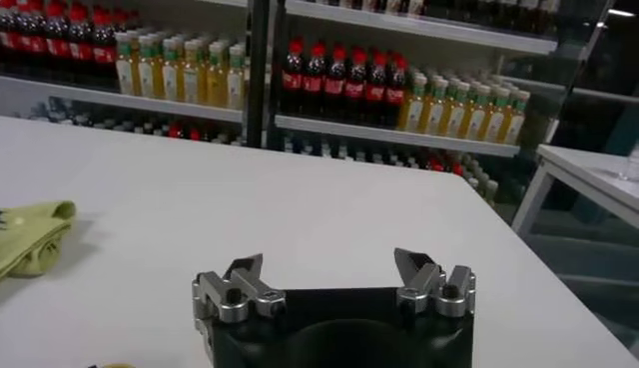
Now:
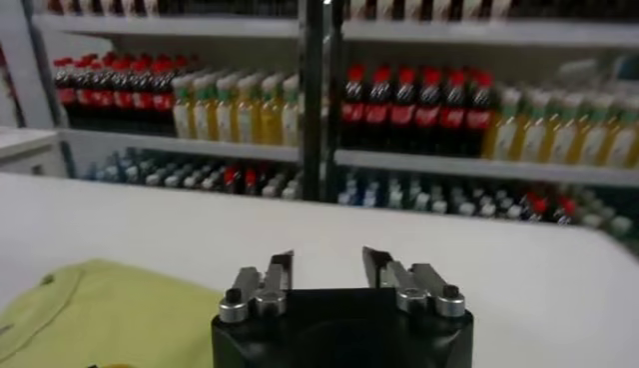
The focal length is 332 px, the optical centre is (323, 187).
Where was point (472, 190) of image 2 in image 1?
[389, 156]
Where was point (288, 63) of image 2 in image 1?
[232, 31]
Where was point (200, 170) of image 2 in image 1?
[141, 127]
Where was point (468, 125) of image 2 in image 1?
[387, 100]
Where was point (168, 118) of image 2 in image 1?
[110, 72]
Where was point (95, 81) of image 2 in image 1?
[23, 25]
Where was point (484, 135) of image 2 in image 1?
[399, 109]
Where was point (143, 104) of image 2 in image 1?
[81, 55]
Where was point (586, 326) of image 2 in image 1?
[435, 220]
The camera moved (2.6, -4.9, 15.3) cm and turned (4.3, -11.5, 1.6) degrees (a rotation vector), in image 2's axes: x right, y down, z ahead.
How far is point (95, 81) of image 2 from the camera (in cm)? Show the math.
In image 1: (23, 25)
Lens distortion: small
Corrected for the turn = (23, 25) rotated by (-4.3, 11.5, -1.6) degrees = (130, 81)
Shift in x = 130 - 95 = 35 px
Pixels from centre = 130 - 323 = -193 px
Depth = (focal length · move right - pixels from centre · move ahead) / shift = (332 · 2.6 - (-193) · 15.3) / 35 = (863.2 - (-2952.9)) / 35 = 3816.1 / 35 = 109.0 cm
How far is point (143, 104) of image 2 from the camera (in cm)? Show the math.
In image 1: (81, 55)
Lens distortion: small
Corrected for the turn = (81, 55) rotated by (-4.3, 11.5, -1.6) degrees = (173, 101)
Shift in x = 173 - 143 = 30 px
Pixels from centre = 173 - 323 = -150 px
Depth = (focal length · move right - pixels from centre · move ahead) / shift = (332 · 2.6 - (-150) · 15.3) / 30 = (863.2 - (-2295)) / 30 = 3158.2 / 30 = 105.3 cm
